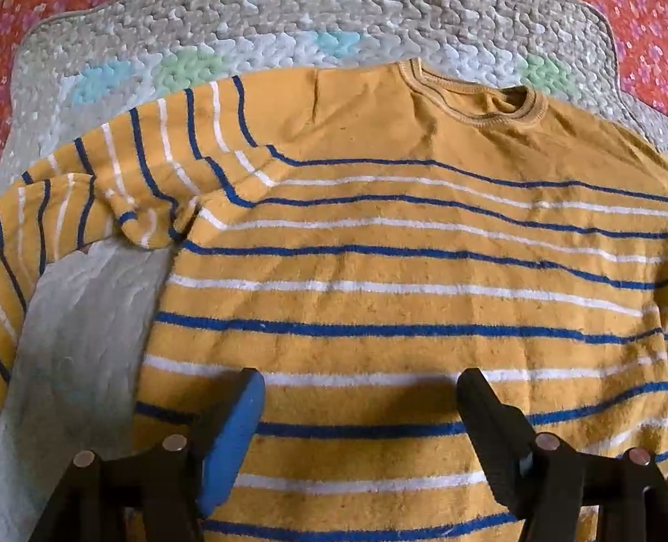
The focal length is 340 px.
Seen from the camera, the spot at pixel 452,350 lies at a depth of 12.7 centimetres.
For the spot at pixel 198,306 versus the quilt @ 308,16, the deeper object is the quilt @ 308,16.
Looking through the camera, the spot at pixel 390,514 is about 9.5 centimetres away.
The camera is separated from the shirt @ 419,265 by 15.2 centimetres.
